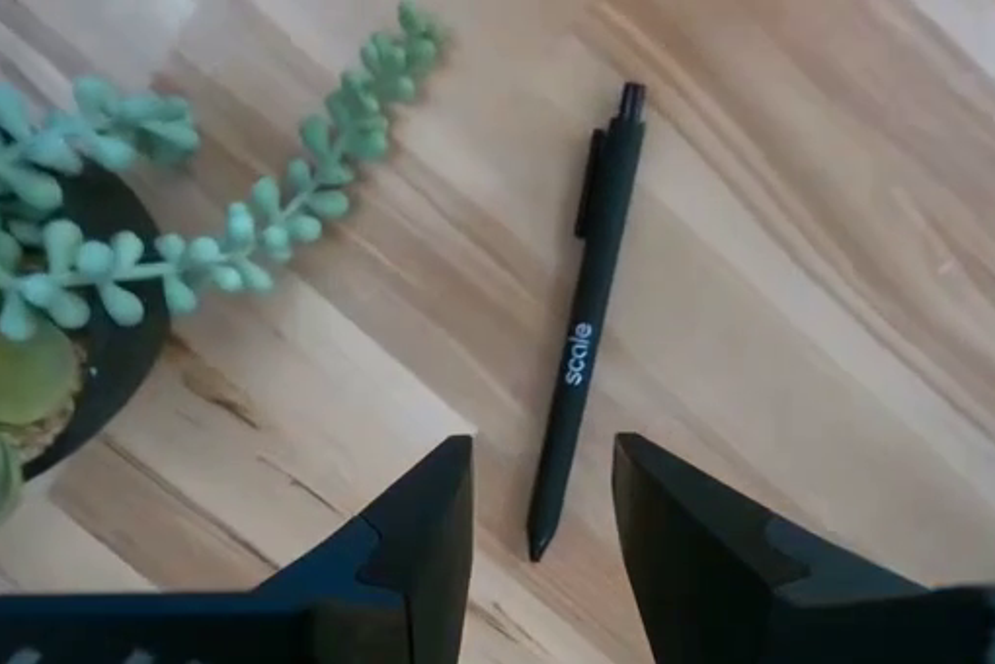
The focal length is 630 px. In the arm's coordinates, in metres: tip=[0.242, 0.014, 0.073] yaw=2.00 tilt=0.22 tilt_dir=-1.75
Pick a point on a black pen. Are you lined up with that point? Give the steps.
Black pen: at (582, 311)
Where the gripper would land: (576, 356)
Gap right in the picture: about 0.002 m
Gap up in the picture: about 0.013 m
Picture right, in the arm's axes = (cos(yaw), sin(yaw)) = (cos(2.00), sin(2.00)) = (-0.416, 0.909)
Picture up, in the arm's axes = (-sin(yaw), cos(yaw)) = (-0.909, -0.416)
Move = gap right * picture right + gap up * picture up = 0.002 * (-0.416, 0.909) + 0.013 * (-0.909, -0.416) = (-0.013, -0.004) m
Goal = tip + move = (0.242, 0.014) + (-0.013, -0.004) = (0.229, 0.010) m
Length of the move = sqrt((-0.013)^2 + (-0.004)^2) = 0.014 m
Lined up (within 0.02 m)? 0.014 < 0.02, so yes
